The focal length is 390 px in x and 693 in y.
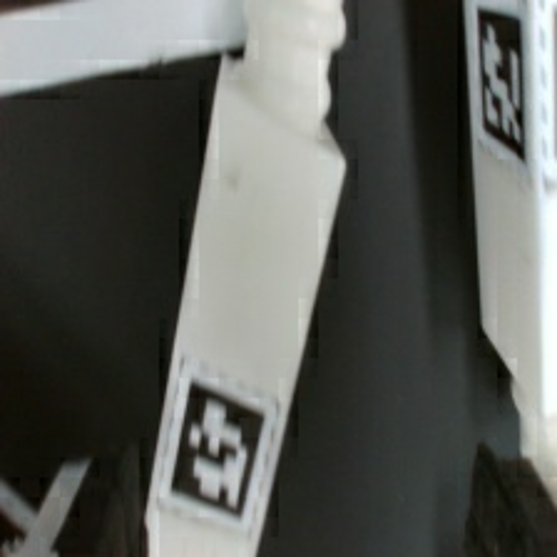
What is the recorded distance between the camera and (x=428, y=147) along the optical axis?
123 mm

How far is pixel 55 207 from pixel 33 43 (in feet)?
0.085

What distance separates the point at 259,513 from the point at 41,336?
0.076 metres

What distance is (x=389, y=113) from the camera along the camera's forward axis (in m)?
0.119

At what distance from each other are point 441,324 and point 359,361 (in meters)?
0.029

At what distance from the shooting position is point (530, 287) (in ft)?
0.351

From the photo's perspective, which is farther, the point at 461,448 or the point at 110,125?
the point at 461,448

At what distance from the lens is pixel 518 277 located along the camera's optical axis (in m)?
0.112

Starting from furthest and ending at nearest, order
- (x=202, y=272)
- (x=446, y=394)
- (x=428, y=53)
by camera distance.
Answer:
(x=446, y=394)
(x=428, y=53)
(x=202, y=272)

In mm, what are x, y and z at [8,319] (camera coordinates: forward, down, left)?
(122, 8, 85)

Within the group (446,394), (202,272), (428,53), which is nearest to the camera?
(202,272)

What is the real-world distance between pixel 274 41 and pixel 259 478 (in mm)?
64

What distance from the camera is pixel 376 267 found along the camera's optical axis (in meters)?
0.130

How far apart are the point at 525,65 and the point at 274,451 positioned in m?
0.082

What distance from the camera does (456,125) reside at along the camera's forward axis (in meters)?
0.122

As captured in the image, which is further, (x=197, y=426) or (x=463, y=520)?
(x=463, y=520)

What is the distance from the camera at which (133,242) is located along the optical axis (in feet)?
0.395

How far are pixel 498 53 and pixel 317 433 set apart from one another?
0.088m

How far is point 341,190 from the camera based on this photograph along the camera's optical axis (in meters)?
0.123

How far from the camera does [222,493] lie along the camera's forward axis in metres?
0.106

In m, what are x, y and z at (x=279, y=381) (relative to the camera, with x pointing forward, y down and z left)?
(0.100, 0.015, 0.001)

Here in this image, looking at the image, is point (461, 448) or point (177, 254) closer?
point (177, 254)

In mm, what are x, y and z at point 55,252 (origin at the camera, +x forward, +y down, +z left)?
(119, -4, 68)
